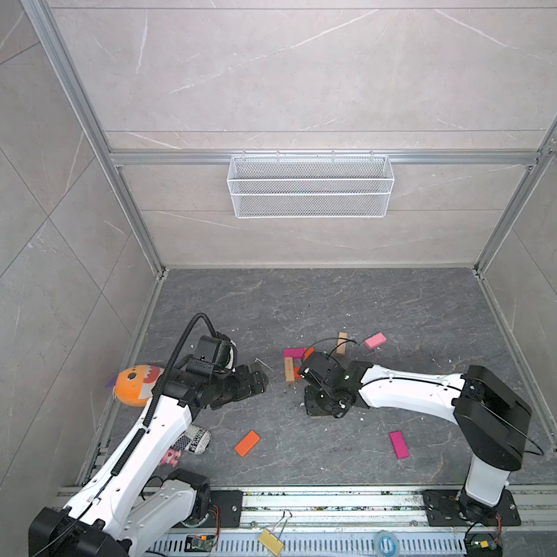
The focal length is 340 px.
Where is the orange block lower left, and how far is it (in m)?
(251, 438), 0.840 m
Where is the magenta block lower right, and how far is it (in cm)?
(401, 451), 83.0 cm
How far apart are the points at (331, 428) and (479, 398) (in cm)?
43.6
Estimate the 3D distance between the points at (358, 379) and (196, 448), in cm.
45.5
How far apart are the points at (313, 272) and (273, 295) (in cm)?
17.6
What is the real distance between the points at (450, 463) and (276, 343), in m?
0.552
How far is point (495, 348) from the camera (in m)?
1.025
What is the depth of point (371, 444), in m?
0.846
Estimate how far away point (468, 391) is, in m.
0.508
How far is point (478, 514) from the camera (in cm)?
64.2
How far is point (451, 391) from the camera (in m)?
0.500
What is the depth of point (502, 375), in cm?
96.7
